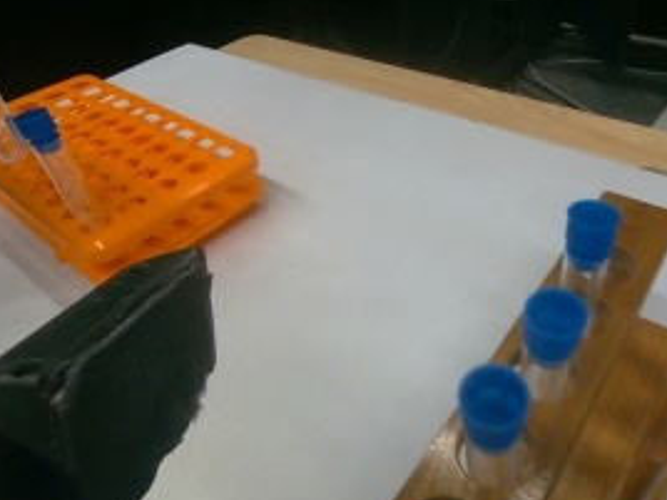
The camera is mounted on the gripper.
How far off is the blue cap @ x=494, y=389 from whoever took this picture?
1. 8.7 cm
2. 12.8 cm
2.

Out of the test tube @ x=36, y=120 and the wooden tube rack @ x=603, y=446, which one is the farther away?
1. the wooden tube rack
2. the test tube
2.

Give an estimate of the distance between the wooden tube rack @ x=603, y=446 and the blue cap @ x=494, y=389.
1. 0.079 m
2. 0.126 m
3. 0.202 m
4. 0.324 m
2.

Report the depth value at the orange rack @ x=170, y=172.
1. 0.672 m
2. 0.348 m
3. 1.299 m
2.

